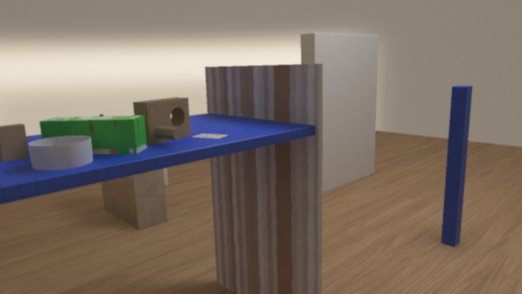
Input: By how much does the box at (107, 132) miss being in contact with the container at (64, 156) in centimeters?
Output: 1.8
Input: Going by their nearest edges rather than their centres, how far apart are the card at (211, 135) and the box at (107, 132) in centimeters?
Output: 15.5
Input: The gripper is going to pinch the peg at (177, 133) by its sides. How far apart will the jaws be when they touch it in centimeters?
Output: 3.0
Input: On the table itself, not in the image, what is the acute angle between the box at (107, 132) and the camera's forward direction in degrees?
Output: 86
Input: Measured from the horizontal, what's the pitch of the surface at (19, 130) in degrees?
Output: 90
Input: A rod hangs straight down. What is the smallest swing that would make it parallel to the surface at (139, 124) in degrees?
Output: 0
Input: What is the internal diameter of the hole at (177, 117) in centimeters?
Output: 5.2
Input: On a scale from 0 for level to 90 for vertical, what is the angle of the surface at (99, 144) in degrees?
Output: 90
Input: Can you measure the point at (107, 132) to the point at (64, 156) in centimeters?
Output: 12.9
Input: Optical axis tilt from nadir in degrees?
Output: 78
